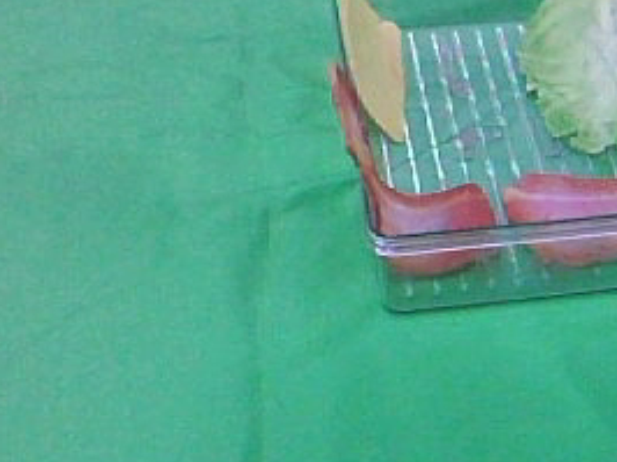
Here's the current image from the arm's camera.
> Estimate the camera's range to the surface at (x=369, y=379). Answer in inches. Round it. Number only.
17
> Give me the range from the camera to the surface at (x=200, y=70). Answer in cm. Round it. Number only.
55
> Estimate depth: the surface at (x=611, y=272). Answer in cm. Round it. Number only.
44
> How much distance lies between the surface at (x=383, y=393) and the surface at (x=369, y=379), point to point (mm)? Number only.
8
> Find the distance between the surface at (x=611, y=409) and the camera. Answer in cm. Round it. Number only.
41
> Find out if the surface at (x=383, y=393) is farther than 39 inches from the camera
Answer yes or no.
no
